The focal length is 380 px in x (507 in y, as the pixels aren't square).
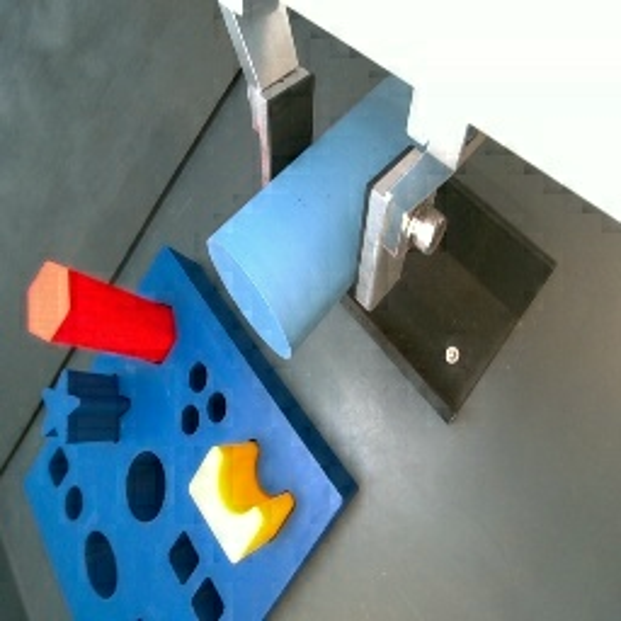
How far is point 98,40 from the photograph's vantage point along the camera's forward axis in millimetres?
357

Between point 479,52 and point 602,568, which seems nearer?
point 479,52

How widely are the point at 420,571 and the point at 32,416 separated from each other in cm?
43.8

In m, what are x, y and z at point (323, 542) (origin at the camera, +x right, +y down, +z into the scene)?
(0.017, 0.140, 0.307)

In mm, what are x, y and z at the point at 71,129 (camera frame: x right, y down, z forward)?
(-229, -136, 372)

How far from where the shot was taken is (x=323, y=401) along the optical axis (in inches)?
12.75

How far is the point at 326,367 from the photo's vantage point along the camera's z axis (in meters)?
0.327

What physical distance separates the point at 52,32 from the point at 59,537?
34.6cm

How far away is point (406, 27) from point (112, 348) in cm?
27.0

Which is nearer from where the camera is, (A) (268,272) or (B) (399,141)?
(A) (268,272)

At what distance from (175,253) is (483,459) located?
11.33 inches

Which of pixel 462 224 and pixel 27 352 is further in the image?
pixel 27 352

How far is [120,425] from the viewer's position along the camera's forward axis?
334 millimetres

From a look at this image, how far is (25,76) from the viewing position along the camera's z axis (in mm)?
350

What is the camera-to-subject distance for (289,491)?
27.3 cm

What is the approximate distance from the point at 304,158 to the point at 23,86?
0.351 meters

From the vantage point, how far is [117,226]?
16.11 inches

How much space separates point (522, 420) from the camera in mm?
270

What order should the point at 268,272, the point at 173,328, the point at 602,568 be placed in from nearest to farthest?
the point at 268,272
the point at 602,568
the point at 173,328

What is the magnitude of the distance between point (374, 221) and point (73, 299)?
206mm

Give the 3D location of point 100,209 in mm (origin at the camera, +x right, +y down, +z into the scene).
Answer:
(-215, -82, 400)

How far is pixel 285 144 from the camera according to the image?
153 mm

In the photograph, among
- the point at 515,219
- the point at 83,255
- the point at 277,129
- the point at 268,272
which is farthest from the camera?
the point at 83,255
